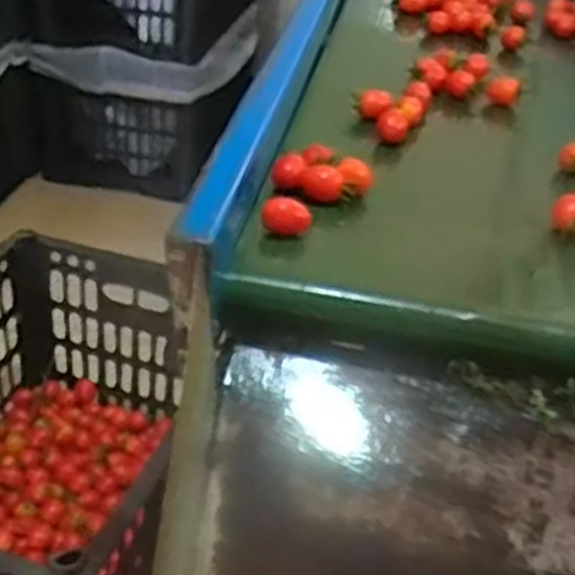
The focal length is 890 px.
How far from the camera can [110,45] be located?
5.539ft

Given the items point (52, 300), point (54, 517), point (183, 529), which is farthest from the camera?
point (52, 300)

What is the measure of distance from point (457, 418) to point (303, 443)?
0.096m

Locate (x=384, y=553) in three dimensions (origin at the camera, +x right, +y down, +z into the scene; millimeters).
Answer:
(56, 155, 516)

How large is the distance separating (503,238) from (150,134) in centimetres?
121.6

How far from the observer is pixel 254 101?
71.9 cm

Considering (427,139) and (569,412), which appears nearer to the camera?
(569,412)

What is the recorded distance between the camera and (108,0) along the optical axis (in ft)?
5.404

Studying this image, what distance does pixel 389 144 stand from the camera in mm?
781

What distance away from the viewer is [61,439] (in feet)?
3.533

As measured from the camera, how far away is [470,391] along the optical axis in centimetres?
56.7

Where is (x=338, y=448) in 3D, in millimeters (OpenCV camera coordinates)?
(32, 100, 553)

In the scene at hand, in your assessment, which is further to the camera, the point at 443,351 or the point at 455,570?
the point at 443,351

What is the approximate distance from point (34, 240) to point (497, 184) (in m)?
0.564

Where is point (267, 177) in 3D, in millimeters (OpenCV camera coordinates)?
(-16, -83, 687)

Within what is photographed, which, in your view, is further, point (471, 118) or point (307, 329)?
point (471, 118)

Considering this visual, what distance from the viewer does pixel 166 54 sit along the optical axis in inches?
65.39

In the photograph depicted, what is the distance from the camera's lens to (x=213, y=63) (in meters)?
1.725

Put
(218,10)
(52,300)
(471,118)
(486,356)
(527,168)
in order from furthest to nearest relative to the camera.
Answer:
(218,10) > (52,300) > (471,118) > (527,168) > (486,356)

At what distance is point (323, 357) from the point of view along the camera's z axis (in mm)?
587

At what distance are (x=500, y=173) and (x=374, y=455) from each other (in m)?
0.322

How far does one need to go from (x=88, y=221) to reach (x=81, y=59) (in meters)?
0.311

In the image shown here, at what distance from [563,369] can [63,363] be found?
2.429 feet
